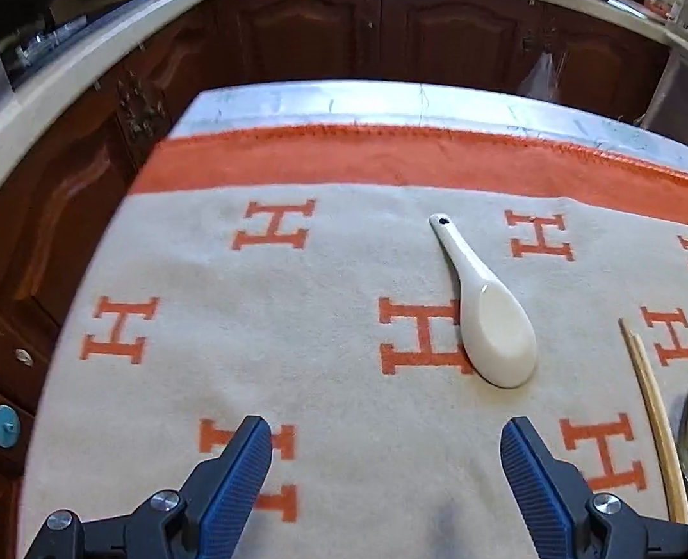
straight-line distance the spot at pixel (164,158) to the white ceramic soup spoon at (486,308): 286 millimeters
straight-line distance the spot at pixel (43,344) to the spot at pixel (540,10): 1049 millimeters
straight-line distance the spot at pixel (249,344) to the spot at pixel (150,145): 460 millimeters
straight-line distance the spot at pixel (227,487) to the spot at pixel (385,332): 129 millimeters
proximity winner the spot at pixel (150,145) vs the white ceramic soup spoon at (486,308): The white ceramic soup spoon at (486,308)
